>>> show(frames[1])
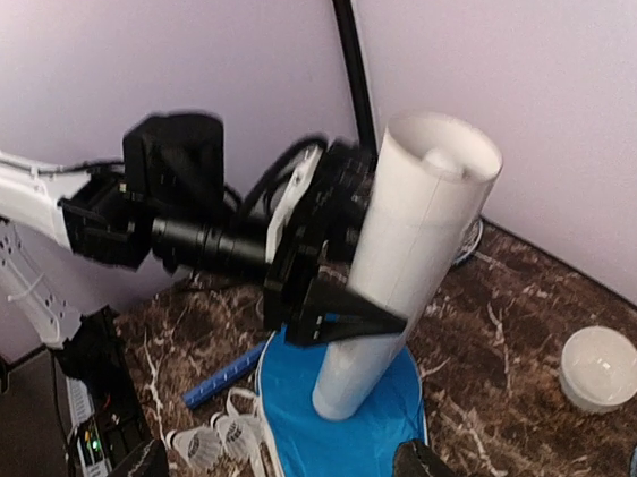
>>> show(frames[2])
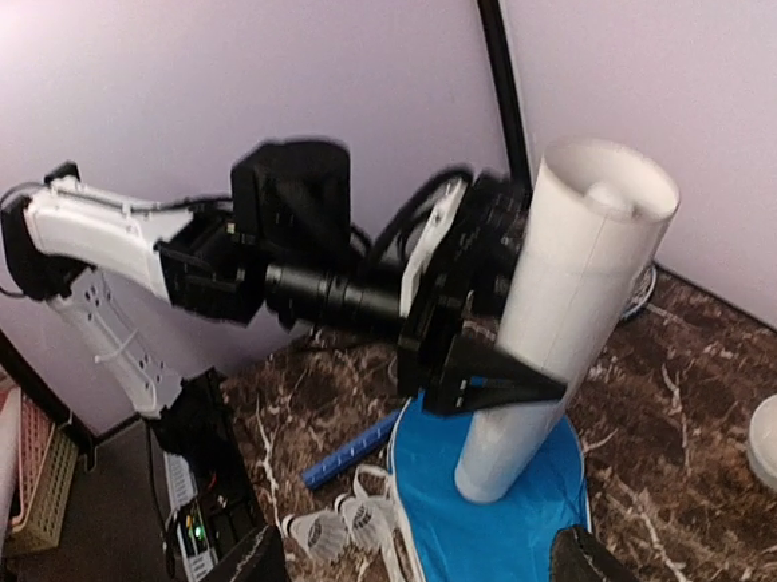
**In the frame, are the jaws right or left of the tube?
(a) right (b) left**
b

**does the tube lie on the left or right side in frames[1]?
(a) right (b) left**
a

